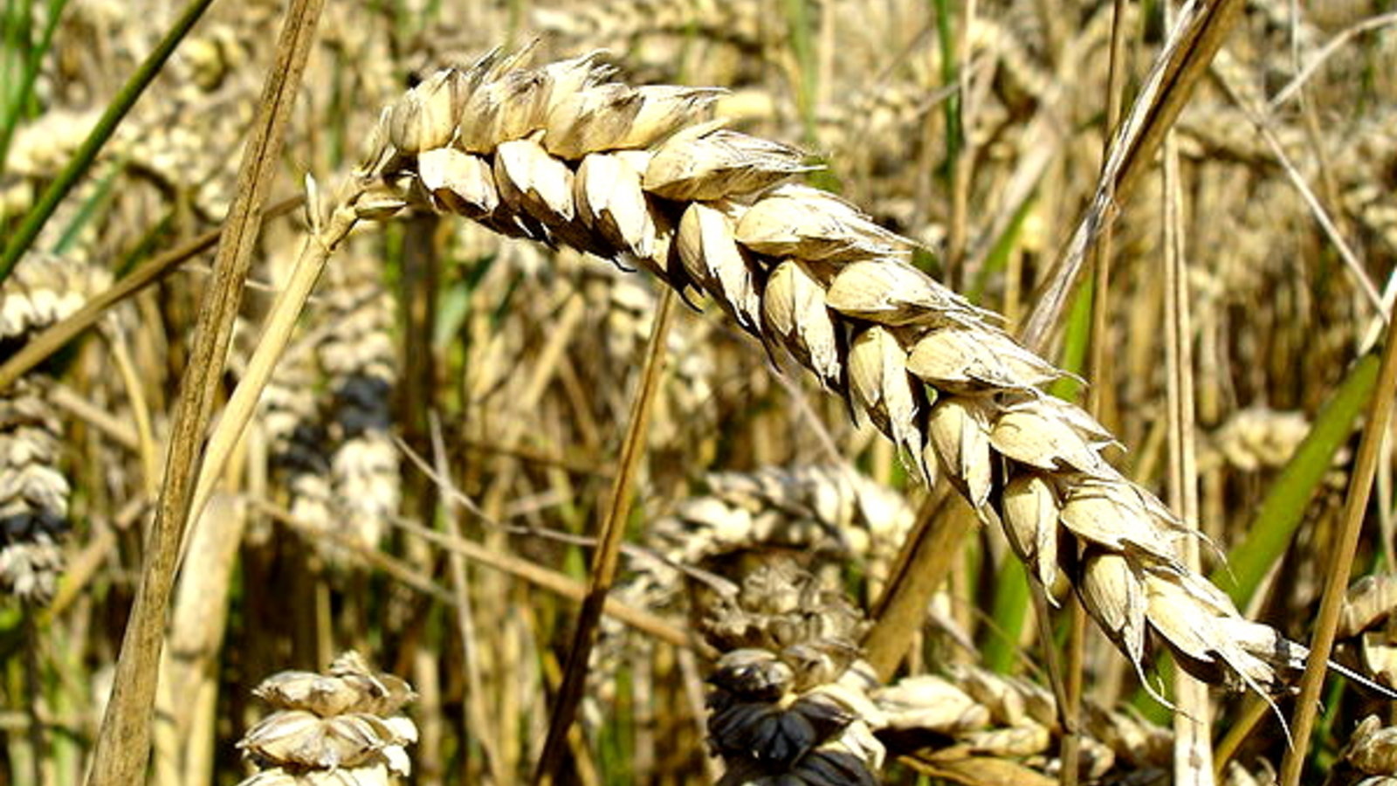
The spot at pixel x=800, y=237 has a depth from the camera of 209 millimeters.
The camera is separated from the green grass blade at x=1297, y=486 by 292 millimeters.
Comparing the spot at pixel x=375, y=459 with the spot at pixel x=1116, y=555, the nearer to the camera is the spot at pixel x=1116, y=555.
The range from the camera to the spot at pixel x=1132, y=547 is 198 millimeters.
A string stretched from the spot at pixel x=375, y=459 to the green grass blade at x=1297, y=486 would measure 173 millimeters.
